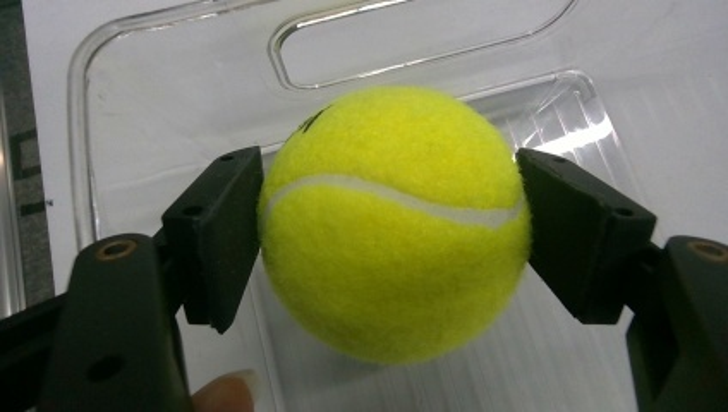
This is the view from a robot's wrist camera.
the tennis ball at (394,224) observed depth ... 3.0 inches
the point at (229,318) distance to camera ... 3.3 inches
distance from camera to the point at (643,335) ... 2.8 inches
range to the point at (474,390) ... 4.9 inches
